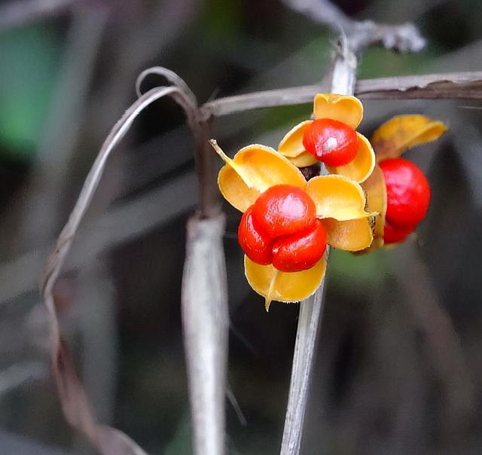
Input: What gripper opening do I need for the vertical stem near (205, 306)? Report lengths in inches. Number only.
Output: 0.2
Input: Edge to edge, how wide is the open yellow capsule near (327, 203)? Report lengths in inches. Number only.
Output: 0.6
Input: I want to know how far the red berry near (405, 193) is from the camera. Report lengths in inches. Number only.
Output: 3.3
